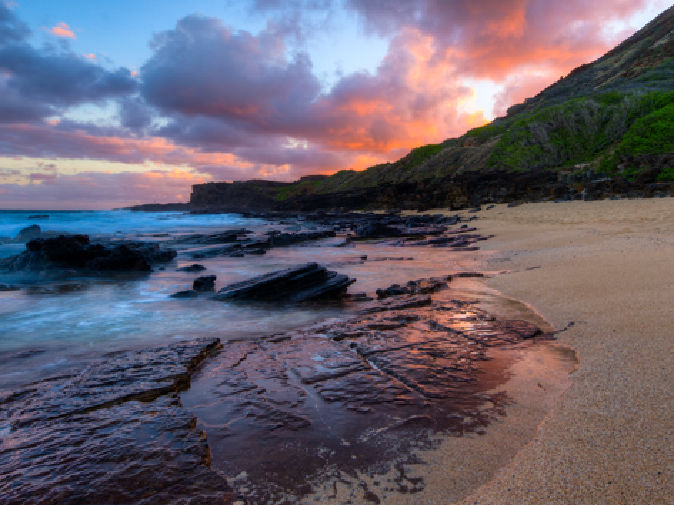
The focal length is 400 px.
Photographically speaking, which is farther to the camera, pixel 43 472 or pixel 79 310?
pixel 79 310

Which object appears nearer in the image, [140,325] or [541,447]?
[541,447]

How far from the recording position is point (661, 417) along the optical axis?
2.12 meters

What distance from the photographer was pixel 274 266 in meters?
12.0

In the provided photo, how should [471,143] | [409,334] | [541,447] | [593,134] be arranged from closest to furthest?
1. [541,447]
2. [409,334]
3. [593,134]
4. [471,143]

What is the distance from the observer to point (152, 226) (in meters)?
44.3

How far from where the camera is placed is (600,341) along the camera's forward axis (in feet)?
11.0

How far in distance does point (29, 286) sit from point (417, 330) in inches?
359

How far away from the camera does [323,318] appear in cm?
550

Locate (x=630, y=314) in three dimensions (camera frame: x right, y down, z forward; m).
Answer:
(2.99, 0.62, 3.80)

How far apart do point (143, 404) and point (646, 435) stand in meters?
3.32

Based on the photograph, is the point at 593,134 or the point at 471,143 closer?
the point at 593,134

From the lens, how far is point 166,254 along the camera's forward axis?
13.6 meters

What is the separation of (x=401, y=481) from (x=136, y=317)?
17.9 ft

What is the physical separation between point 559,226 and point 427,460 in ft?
38.3

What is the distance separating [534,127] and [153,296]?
29.2m

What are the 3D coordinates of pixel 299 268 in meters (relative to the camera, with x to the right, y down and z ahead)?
(-0.57, 0.26, 6.98)

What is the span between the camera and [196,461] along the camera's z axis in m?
2.43

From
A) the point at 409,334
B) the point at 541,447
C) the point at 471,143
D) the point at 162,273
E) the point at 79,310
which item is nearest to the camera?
the point at 541,447

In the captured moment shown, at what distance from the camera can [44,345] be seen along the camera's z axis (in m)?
5.25

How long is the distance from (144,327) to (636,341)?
5.71m

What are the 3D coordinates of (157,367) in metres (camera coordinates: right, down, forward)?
(-1.61, 1.05, 3.97)

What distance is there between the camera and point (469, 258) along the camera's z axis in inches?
371
